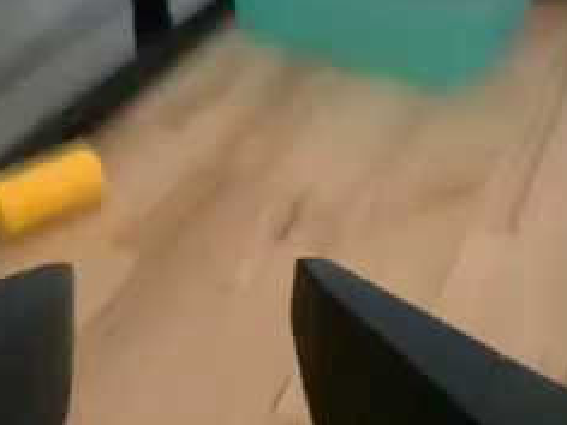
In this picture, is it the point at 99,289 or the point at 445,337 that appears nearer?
the point at 445,337

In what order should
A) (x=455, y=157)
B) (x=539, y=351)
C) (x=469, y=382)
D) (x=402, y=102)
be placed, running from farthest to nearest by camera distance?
(x=402, y=102) → (x=455, y=157) → (x=539, y=351) → (x=469, y=382)

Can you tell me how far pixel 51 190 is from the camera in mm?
402

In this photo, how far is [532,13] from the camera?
2.083 feet

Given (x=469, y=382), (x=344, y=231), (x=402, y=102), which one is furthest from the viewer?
(x=402, y=102)

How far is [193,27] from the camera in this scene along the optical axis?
0.59 metres

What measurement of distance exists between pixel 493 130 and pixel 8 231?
289 mm

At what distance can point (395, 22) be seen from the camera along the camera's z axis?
0.52m

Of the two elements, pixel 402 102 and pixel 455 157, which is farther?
pixel 402 102

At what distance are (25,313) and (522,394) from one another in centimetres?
4.9

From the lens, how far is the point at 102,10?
296.3 cm

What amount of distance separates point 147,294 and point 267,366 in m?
0.07

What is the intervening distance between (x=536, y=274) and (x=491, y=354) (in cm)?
32.0

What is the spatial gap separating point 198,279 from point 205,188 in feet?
0.26

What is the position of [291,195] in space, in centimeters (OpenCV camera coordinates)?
(0.2, -1.0, 43.6)

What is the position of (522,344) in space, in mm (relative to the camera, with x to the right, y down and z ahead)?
(94, 53, 351)

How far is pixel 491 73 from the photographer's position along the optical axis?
1.814ft

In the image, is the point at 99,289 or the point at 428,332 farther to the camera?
the point at 99,289

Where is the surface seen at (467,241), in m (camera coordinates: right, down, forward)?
(0.085, 0.013, 0.408)

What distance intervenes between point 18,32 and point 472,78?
2.62m

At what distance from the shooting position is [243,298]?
0.37 m

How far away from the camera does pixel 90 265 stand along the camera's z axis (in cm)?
38.3

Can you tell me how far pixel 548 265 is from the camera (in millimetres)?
394
